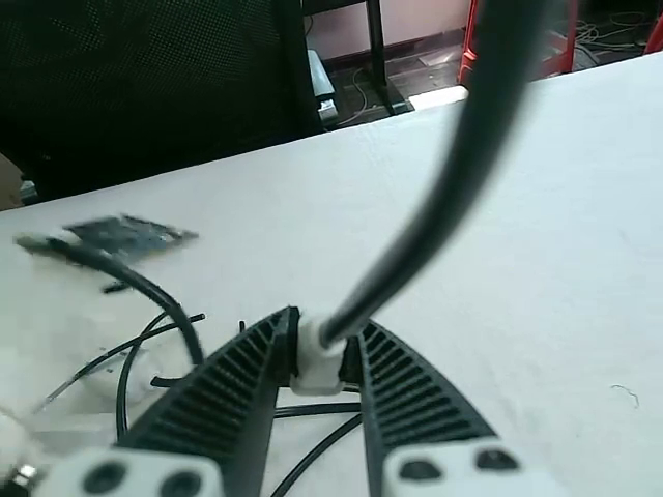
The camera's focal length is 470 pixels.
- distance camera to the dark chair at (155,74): 57.0 centimetres.
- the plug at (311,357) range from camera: 12.4 centimetres.
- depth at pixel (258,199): 41.8 centimetres.
